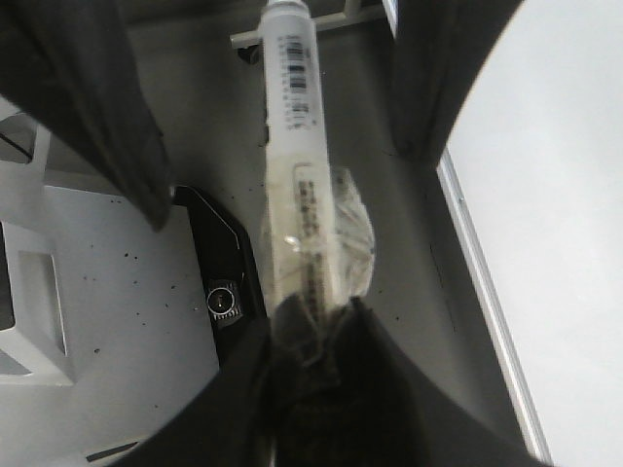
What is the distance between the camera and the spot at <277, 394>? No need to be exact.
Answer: Maybe 8 cm.
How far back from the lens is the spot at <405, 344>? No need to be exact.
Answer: 91 cm or so.
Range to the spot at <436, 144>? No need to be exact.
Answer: Looks like 11 cm.
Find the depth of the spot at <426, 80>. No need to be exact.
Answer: Its depth is about 10 cm.
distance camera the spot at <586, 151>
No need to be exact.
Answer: Looks like 32 cm.
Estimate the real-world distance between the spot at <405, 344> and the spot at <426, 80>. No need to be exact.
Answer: ~87 cm
